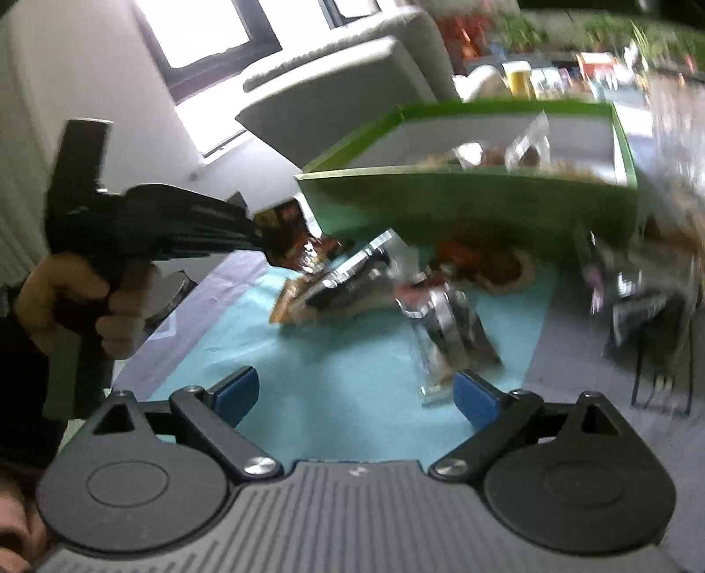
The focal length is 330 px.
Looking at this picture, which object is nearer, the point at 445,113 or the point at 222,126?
the point at 445,113

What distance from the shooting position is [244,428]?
0.19 m

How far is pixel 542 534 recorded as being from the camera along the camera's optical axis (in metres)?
0.03

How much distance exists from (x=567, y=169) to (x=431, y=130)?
22.5 cm

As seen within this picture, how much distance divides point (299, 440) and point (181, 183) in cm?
116.2

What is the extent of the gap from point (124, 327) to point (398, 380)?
16.5 cm

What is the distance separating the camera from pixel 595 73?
0.71 meters

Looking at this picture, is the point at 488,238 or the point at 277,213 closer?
the point at 488,238

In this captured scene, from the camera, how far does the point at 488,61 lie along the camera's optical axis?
1.82 meters

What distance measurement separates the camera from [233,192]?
1.21 metres

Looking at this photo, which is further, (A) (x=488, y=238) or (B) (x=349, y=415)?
(A) (x=488, y=238)

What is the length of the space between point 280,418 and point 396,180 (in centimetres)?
17.9

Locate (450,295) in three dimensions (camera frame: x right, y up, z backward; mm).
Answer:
(55, -1, -187)

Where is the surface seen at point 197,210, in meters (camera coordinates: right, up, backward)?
(-0.092, 0.048, -0.170)

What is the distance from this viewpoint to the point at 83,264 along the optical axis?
135 millimetres

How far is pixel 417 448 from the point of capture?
0.14 metres

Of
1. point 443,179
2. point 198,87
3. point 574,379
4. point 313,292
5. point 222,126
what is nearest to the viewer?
point 574,379

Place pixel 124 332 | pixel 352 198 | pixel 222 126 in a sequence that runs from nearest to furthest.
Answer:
1. pixel 124 332
2. pixel 352 198
3. pixel 222 126

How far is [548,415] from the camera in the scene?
74mm

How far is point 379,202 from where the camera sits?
0.834 ft

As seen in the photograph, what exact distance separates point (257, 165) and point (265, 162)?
0.146ft

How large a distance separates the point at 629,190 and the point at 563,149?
219 mm

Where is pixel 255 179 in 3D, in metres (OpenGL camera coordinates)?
(-0.425, 0.479, -1.276)
